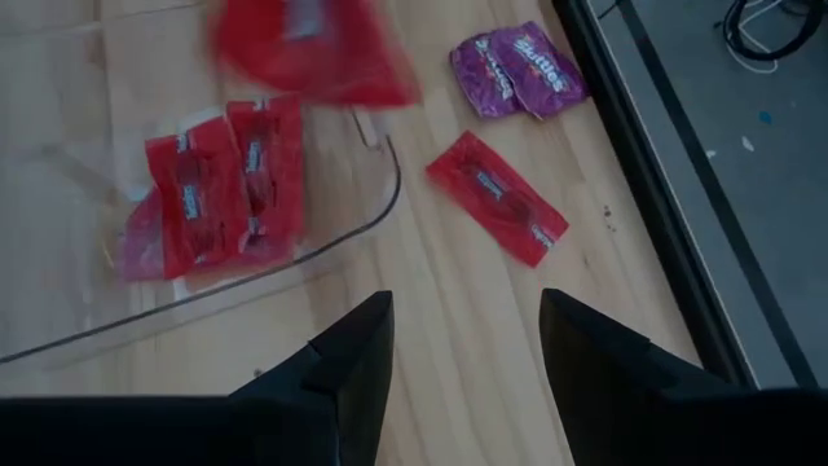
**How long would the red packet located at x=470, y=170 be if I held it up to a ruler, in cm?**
10.9

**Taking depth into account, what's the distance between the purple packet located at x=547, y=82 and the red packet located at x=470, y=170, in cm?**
11.1

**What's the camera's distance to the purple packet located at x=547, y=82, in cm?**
35.9

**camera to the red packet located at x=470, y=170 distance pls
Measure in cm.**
32.9

